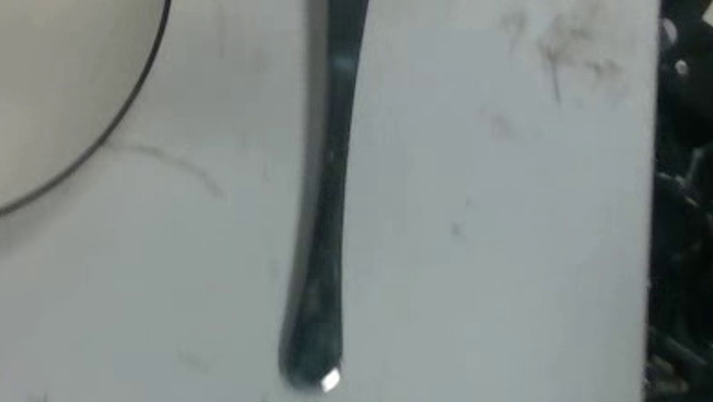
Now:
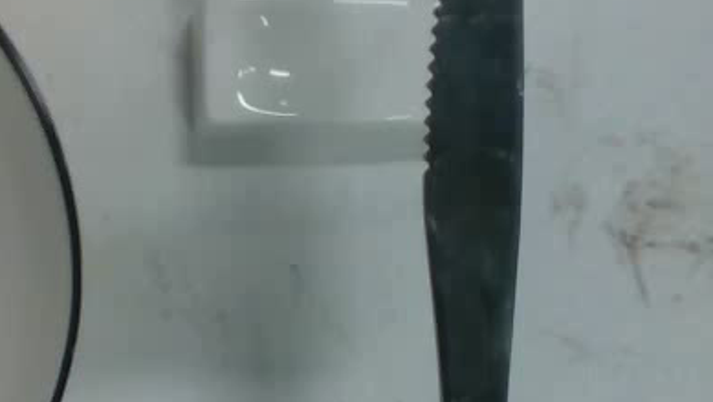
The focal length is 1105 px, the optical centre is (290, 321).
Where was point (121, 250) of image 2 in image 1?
[195, 4]
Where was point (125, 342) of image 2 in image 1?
[189, 69]
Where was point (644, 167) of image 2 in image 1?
[571, 5]
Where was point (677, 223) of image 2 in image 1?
[588, 48]
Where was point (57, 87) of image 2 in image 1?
out of view
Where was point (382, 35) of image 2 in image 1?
out of view
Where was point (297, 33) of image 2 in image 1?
out of view
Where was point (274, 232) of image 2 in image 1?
[302, 8]
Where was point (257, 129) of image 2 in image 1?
out of view
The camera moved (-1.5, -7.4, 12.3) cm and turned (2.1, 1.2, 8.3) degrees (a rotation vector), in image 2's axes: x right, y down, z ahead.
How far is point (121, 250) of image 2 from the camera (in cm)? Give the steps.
Match in image 1: (195, 4)
Lens distortion: small
Corrected for the turn = (195, 4) rotated by (-2.1, -1.2, -8.3) degrees = (131, 65)
Disparity in y = 65 - 250 = -185 px
Pixels from centre = 65 - 321 = -256 px
Depth = (focal length * move down - pixels from centre * move ahead) / disparity = (1105 * (-7.4) - (-256) * 12.3) / (-185) = (-8177 - (-3148.8)) / (-185) = -5028.2 / (-185) = 27.2 cm
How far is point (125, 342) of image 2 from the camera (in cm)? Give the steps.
Match in image 1: (189, 69)
Lens distortion: small
Corrected for the turn = (189, 69) rotated by (-2.1, -1.2, -8.3) degrees = (134, 129)
Disparity in y = 129 - 342 = -213 px
Pixels from centre = 129 - 321 = -192 px
Depth = (focal length * move down - pixels from centre * move ahead) / disparity = (1105 * (-7.4) - (-192) * 12.3) / (-213) = (-8177 - (-2361.6)) / (-213) = -5815.4 / (-213) = 27.3 cm
